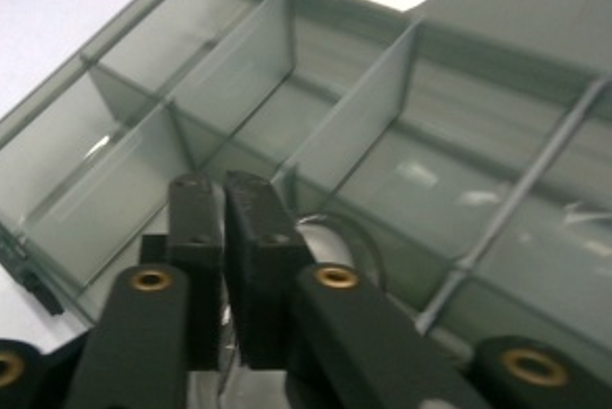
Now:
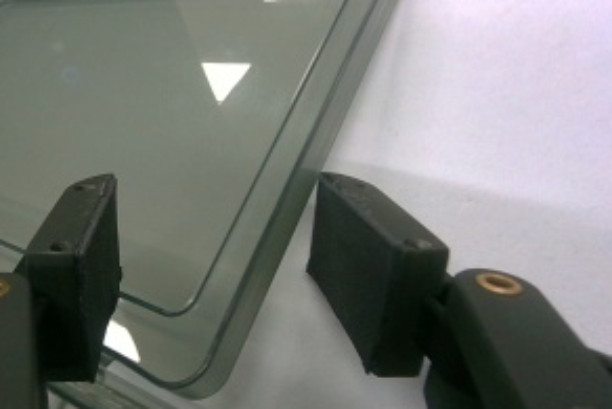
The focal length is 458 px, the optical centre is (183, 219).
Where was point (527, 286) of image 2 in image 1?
on the gripper
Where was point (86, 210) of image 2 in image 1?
on the gripper
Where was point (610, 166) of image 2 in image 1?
out of view
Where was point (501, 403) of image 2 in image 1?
on the gripper
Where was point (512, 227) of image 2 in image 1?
out of view
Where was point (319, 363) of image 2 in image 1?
out of view
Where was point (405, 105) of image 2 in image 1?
out of view
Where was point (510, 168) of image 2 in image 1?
out of view
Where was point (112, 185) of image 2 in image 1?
on the gripper
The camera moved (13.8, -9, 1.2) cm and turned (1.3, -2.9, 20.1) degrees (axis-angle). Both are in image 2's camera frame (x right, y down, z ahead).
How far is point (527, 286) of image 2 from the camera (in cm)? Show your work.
Same point in image 1: it moves with the camera, so can't triangulate
Depth ≈ 6.4 cm
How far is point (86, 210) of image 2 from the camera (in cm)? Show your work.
Same point in image 1: it moves with the camera, so can't triangulate
Depth ≈ 8.4 cm
